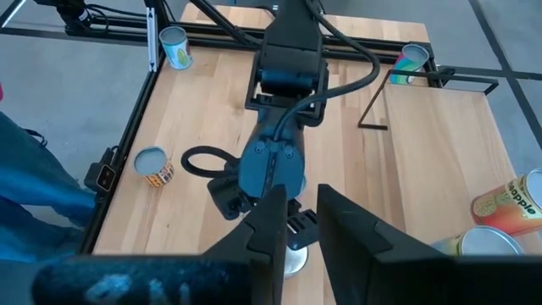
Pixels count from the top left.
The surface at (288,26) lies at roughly 28.4 centimetres from the camera.
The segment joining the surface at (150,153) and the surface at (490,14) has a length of 321.3 centimetres.
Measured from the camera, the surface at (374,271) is 5.8 centimetres away.
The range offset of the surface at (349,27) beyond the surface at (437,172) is 39.2 centimetres.
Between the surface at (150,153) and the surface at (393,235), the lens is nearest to the surface at (393,235).
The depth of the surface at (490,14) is 245.0 centimetres.
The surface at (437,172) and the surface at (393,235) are 44.5 centimetres apart.
